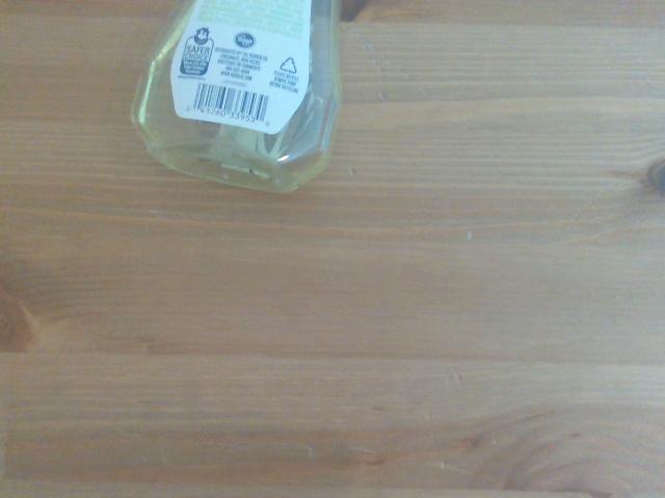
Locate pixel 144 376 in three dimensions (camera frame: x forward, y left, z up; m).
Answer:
(0.286, 0.084, -0.058)

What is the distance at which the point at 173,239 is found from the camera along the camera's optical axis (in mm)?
298

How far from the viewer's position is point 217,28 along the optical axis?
0.903 feet

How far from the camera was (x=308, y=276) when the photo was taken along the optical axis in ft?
0.97

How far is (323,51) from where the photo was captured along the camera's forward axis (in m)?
0.29

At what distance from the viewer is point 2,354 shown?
28.7 cm

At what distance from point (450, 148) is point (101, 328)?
7.28 inches

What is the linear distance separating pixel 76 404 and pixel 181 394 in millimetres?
46

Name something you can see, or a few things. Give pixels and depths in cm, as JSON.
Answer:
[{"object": "white label", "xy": [241, 73], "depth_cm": 27.0}, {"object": "sanitizer", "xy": [241, 98], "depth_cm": 26.8}]

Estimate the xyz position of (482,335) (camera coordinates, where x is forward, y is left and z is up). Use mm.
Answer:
(291, -69, -40)

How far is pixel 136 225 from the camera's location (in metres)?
0.30

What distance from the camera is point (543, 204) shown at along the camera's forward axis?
30.3cm

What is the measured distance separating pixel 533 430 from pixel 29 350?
9.02 inches

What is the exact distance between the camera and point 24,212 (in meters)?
0.30

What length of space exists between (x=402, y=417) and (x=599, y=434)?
8.7 centimetres
